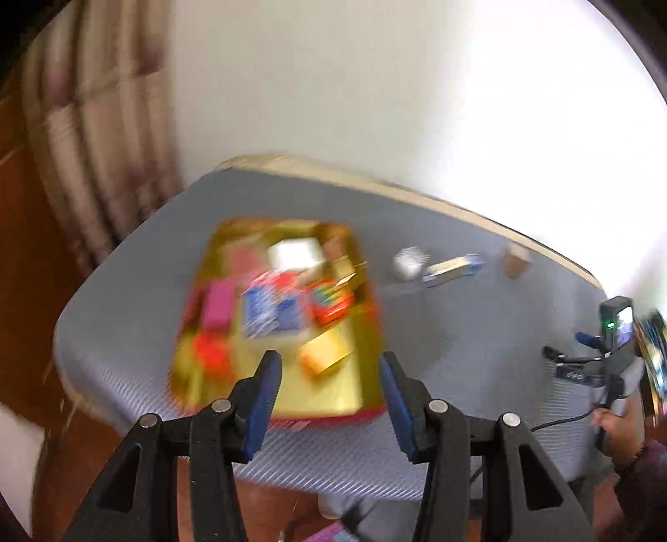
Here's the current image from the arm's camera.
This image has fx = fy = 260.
Note to self: check how much farther the surface at (535, 264) is from the camera than the tin seen at (277, 317). Answer in metres. about 0.207 meters
Which is further into the scene, the surface at (326, 265) or the surface at (258, 81)? the surface at (258, 81)
Estimate the real-world distance between the surface at (237, 422) and the tin seen at (277, 317). Answer in metres. about 0.178 meters
Depth of the surface at (237, 422) from the viewer in metres? about 0.071 meters
Which one is closer up, the surface at (366, 84) or the surface at (475, 182)? the surface at (366, 84)
camera to the surface at (412, 304) distance pls
Answer in metres. about 0.339 meters
